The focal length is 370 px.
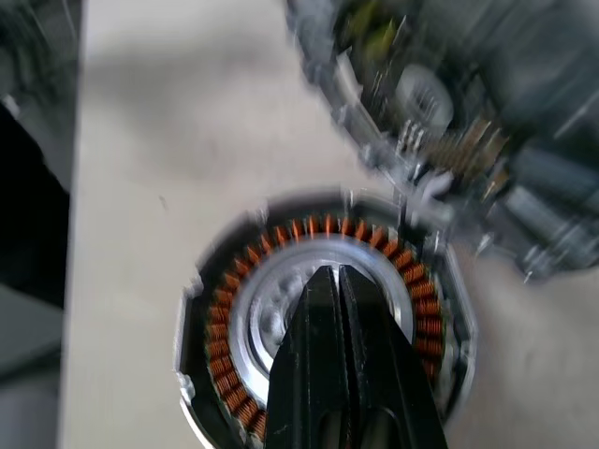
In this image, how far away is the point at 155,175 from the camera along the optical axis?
19.6 cm

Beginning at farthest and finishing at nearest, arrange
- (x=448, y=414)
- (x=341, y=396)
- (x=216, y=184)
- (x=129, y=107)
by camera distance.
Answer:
(x=129, y=107)
(x=216, y=184)
(x=448, y=414)
(x=341, y=396)

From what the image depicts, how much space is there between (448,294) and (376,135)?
0.166ft

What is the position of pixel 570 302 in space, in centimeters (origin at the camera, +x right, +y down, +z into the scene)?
(8.9, 2.5, 11.8)

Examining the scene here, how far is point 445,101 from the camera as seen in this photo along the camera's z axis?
73 mm

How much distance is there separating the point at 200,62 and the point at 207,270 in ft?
0.576

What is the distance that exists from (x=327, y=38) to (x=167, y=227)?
11.9 cm

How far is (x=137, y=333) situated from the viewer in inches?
5.84

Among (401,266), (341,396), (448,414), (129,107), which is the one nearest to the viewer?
(341,396)

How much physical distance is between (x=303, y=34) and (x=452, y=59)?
0.044 meters

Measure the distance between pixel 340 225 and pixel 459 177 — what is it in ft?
0.159

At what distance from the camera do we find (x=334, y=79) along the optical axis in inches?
4.01

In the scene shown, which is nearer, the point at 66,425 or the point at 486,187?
the point at 486,187

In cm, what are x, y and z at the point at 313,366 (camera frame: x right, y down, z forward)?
(0.3, 2.5, 6.4)

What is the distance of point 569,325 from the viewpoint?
0.115 m

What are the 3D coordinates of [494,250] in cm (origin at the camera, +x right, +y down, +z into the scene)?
(4.8, 0.6, 8.8)

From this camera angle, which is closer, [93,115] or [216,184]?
[216,184]

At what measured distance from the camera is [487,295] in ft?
0.412

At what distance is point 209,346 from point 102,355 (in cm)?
6.0

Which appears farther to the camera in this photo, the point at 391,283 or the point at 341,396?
the point at 391,283

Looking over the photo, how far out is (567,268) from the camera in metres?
0.068

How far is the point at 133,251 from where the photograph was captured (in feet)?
0.563

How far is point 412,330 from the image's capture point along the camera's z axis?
10.3cm
